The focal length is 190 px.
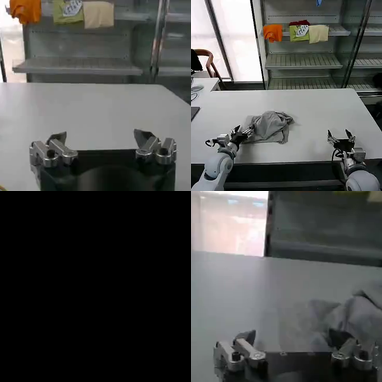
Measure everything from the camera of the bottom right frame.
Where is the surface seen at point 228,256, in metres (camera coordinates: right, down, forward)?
(-0.161, -0.084, 0.527)

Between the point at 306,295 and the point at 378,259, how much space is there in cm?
135.4

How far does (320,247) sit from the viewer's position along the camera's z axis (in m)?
1.11

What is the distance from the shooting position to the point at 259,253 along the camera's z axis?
1.70 meters

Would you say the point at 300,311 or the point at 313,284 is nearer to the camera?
the point at 300,311

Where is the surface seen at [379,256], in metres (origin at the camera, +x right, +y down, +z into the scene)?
(0.558, -0.181, 1.161)

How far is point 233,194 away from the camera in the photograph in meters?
1.51

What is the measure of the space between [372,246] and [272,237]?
66.7 centimetres

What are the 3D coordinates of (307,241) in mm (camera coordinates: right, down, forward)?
(125, -270, 1163)

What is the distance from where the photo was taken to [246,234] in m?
1.64

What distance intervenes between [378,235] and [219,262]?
1385mm

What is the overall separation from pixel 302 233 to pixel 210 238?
82.6cm

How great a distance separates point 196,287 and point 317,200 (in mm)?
1253

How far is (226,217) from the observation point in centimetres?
158.2

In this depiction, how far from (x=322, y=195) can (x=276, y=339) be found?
1.34 metres

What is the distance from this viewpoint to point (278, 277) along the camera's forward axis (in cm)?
42.8

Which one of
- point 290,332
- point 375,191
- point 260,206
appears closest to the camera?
point 290,332

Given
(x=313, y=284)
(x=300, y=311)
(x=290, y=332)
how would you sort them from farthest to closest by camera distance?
(x=313, y=284)
(x=300, y=311)
(x=290, y=332)

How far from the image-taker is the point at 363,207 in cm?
140.8

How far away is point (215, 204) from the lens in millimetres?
1542

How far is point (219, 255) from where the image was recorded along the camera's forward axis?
52.3 centimetres

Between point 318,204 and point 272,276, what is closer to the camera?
point 272,276

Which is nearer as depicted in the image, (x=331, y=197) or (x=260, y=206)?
(x=331, y=197)
